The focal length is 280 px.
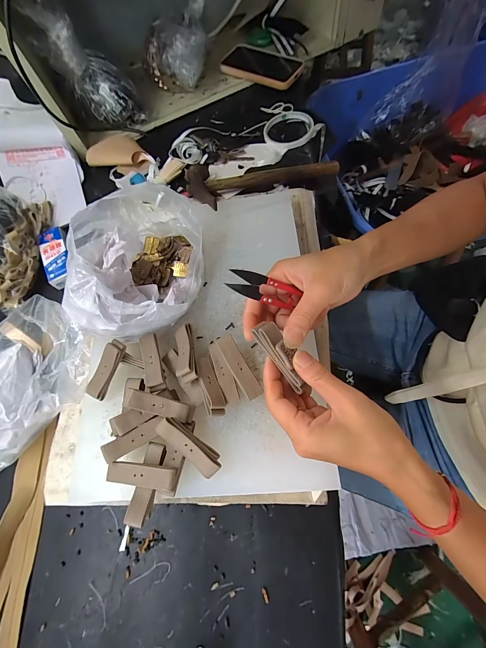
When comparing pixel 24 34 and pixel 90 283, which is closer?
pixel 90 283

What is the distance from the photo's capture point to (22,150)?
1.700 ft

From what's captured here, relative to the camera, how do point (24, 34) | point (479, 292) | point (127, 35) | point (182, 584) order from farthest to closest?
point (127, 35)
point (24, 34)
point (479, 292)
point (182, 584)

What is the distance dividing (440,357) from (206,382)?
0.311 m

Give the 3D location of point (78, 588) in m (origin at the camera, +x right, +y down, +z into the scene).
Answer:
(-0.165, 0.266, 0.278)

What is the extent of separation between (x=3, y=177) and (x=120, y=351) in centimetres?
48.2

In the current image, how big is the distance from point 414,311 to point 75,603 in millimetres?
553

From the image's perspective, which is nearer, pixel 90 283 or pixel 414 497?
pixel 414 497

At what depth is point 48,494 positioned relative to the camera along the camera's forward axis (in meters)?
0.291

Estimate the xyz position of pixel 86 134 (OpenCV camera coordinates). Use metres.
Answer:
(-0.294, -0.356, 0.518)

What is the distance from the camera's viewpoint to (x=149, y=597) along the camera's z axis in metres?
0.267

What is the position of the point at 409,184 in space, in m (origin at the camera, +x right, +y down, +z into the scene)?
(0.365, -0.306, 0.605)

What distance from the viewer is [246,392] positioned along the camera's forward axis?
0.270 m

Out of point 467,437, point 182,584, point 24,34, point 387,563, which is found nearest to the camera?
point 182,584

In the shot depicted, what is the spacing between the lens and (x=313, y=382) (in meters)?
0.217

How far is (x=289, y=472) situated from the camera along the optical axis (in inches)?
9.96

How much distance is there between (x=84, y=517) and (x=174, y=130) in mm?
646

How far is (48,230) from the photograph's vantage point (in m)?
0.452

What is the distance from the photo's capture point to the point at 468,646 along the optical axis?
70.8 cm

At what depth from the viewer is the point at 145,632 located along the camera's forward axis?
258 millimetres

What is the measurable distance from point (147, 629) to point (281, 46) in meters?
0.900

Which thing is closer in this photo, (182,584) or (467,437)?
(182,584)

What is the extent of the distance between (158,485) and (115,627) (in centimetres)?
15.5
